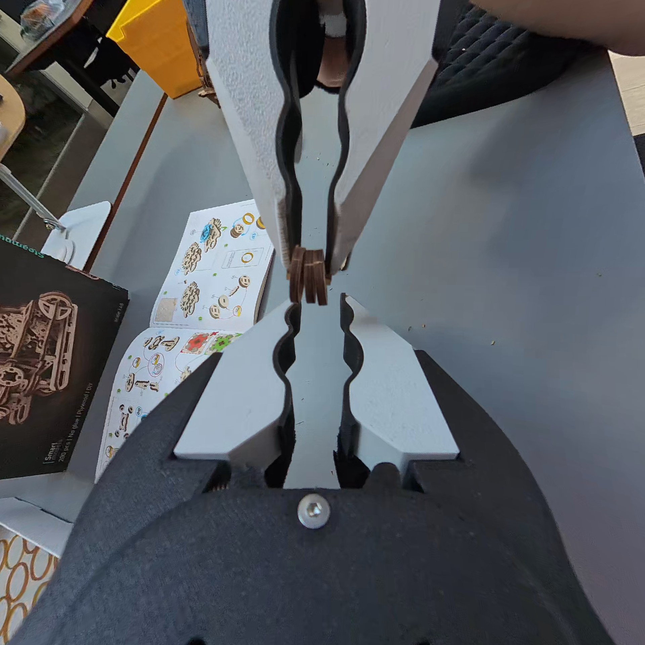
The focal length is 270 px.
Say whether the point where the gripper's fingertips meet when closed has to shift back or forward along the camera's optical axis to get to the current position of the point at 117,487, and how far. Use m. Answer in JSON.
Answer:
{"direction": "back", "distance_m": 0.095}

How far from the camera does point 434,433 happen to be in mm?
68

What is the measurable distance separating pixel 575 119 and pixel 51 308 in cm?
46.4

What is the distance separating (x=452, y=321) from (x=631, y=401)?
0.09m

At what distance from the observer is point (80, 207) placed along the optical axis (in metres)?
0.49

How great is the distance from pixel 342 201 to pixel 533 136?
21.4 cm

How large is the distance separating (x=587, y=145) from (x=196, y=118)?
492 millimetres

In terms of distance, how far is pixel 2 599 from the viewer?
0.24 meters

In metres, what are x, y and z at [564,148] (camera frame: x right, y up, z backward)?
(0.168, 0.121, -0.188)

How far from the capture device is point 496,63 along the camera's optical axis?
21.1 centimetres

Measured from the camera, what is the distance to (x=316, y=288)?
0.290ft

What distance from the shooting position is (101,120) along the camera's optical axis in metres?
3.27

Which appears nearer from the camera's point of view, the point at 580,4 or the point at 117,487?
the point at 117,487

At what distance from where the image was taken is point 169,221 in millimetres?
354

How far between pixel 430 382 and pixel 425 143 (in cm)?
24.0

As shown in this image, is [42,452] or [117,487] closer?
[117,487]

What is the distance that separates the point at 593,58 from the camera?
202 mm

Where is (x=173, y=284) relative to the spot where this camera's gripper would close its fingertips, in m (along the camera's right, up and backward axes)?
(-0.165, 0.028, -0.149)

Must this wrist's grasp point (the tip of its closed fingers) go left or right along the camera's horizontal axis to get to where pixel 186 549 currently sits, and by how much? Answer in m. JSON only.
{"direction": "left", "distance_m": 0.022}

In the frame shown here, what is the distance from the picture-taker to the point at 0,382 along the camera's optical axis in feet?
0.75

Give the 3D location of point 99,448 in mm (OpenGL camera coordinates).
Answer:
(-216, -123, -263)

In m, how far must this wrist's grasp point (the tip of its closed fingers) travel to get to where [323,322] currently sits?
0.06

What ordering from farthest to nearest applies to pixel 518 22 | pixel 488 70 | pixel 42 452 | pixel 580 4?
pixel 42 452 > pixel 488 70 > pixel 518 22 > pixel 580 4

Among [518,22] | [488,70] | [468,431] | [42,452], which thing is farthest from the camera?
[42,452]

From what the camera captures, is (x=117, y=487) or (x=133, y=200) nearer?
(x=117, y=487)

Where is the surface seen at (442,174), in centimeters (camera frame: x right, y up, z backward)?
(9.8, 12.0, -21.9)

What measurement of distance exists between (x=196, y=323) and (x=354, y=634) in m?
0.27
